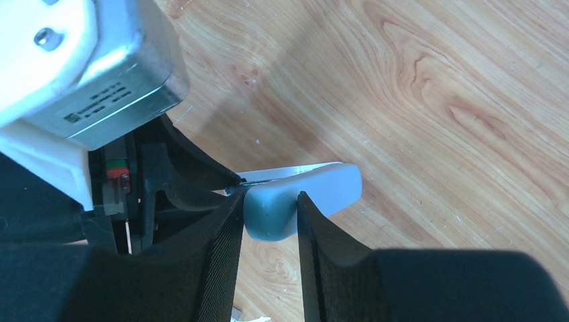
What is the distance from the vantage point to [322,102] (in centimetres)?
23.7

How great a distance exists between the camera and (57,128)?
0.257 feet

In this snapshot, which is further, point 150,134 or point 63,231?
point 150,134

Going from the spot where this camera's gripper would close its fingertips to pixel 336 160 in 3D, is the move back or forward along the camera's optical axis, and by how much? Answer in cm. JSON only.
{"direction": "forward", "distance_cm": 8.9}

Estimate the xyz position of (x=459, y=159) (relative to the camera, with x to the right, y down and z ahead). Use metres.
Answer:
(0.139, 0.001, 0.223)

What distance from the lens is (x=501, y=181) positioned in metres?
0.220

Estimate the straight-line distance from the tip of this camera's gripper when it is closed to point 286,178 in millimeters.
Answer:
20

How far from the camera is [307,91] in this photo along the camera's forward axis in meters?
0.238

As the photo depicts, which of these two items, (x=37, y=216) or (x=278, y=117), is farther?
(x=278, y=117)

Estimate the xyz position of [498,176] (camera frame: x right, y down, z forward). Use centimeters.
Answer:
(16.6, 1.3, 22.0)

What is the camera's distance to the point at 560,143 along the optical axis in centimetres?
21.2

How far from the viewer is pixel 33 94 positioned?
0.068m

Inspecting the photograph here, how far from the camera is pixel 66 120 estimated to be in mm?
77

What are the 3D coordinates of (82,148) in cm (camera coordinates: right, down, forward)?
(-6.3, -0.3, 9.1)

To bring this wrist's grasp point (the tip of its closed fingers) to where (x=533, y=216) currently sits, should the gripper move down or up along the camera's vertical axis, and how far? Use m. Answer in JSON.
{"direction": "down", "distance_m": 0.024}

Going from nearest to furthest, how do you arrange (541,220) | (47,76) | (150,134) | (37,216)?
1. (47,76)
2. (37,216)
3. (150,134)
4. (541,220)

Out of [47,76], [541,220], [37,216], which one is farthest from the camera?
[541,220]

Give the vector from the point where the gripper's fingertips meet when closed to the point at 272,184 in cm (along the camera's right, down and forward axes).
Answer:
(0.1, -0.7, 0.0)

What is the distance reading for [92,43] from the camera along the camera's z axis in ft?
0.229

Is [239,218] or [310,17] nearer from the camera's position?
[239,218]

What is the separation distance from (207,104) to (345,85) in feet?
0.390

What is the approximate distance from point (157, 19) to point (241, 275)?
22.5cm

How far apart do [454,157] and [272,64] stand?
0.535ft

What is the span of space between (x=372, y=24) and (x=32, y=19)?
0.217m

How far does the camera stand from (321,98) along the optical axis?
0.777 ft

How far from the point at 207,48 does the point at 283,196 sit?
17.0 cm

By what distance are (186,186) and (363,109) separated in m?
0.151
